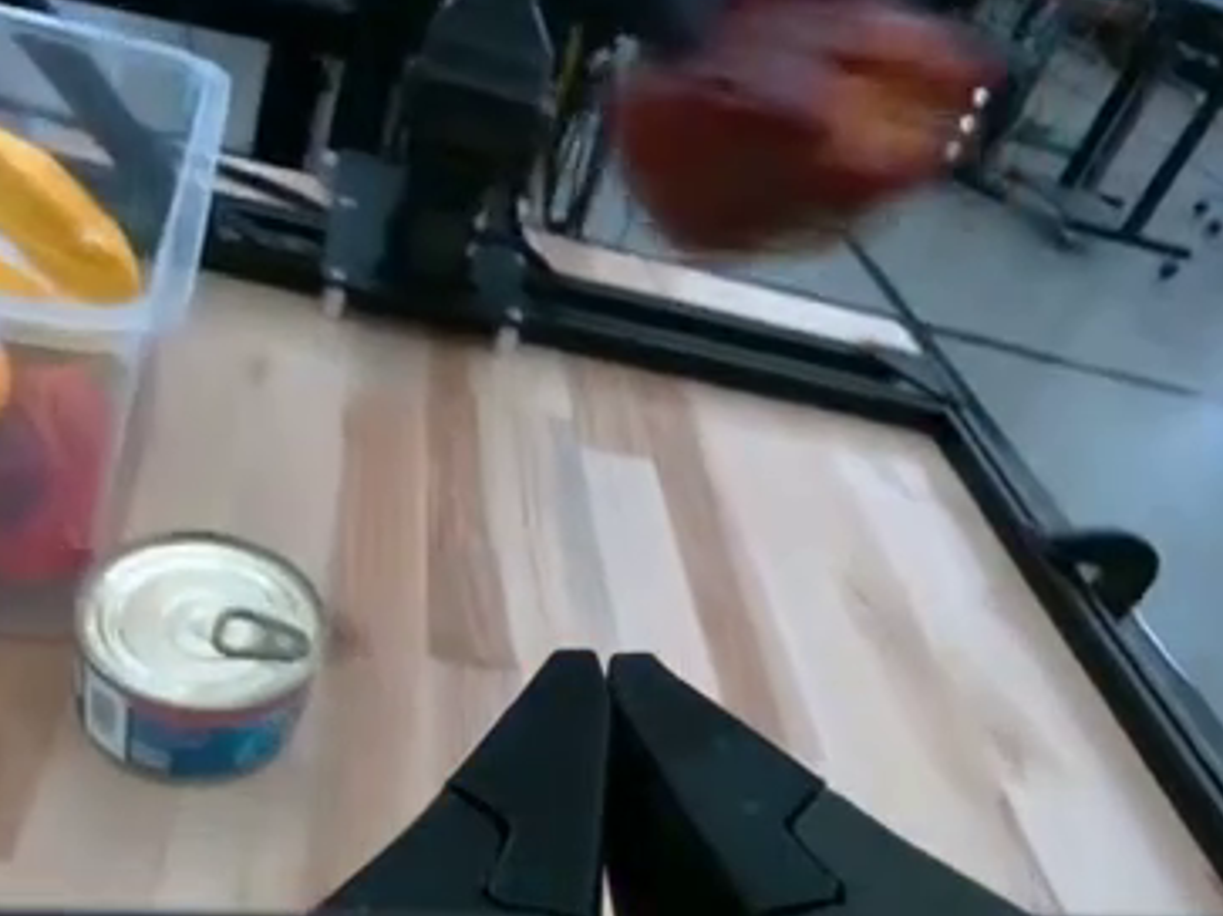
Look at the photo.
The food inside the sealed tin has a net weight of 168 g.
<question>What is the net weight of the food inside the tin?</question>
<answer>The net weight of the food is 168 g.</answer>
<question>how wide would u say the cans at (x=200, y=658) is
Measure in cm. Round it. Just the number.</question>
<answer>8</answer>
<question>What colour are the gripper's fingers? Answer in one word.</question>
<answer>Black</answer>
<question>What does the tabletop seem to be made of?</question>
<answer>It seems to be made of wood.</answer>
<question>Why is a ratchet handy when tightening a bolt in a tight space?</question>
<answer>It lets you swing the handle back and forth without taking the tool off the bolt.</answer>
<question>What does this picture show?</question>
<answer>A closed black gripper points over a striped wooden tabletop with a short tin and a clear plastic container on the left, while a blurry red object appears at the top and a grey floor lies beyond.</answer>
